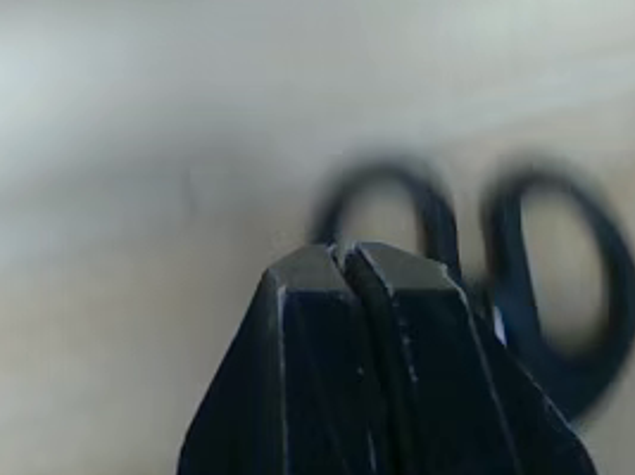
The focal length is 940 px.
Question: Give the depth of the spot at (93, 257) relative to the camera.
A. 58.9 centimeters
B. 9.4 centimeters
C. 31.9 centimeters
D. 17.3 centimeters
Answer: D

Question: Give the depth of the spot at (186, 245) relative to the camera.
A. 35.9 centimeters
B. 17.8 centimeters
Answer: B

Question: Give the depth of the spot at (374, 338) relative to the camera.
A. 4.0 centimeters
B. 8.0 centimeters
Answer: B

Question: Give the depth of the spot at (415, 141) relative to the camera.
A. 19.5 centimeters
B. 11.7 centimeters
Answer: A

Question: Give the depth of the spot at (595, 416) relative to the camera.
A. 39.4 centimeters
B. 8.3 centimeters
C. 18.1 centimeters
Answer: C

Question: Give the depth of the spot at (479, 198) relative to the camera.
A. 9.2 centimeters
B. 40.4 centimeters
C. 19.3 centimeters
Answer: C

